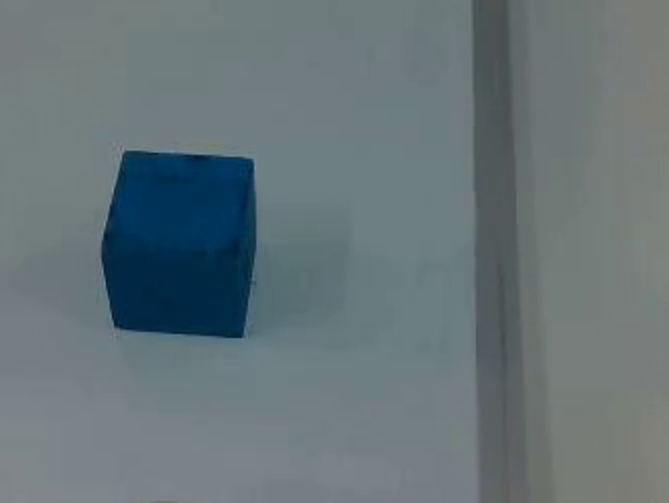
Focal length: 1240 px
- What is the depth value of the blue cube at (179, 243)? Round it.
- 43 cm.
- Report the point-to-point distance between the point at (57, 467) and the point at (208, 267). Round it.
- 9 cm.
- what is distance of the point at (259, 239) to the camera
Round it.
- 50 cm.
